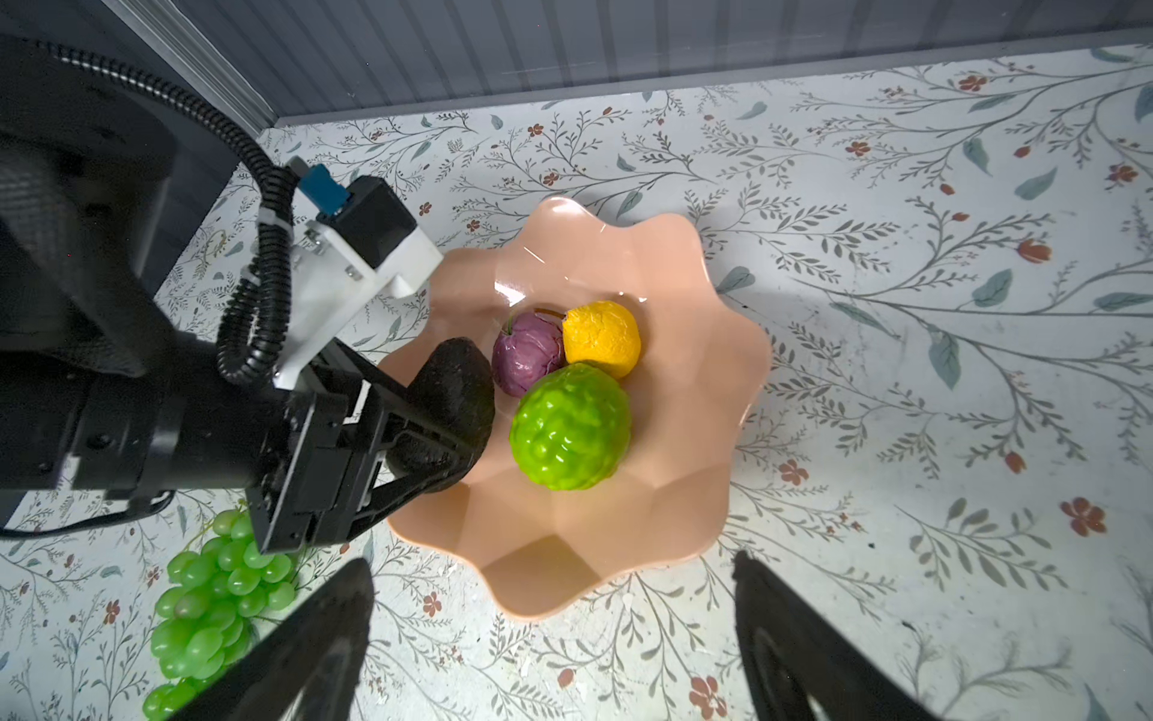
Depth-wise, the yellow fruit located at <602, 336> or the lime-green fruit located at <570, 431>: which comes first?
lime-green fruit
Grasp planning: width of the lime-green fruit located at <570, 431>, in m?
0.065
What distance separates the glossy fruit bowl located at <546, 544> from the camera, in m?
0.241
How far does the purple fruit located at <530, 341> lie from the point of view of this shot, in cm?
27.2
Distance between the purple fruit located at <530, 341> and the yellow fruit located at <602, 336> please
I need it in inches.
1.9
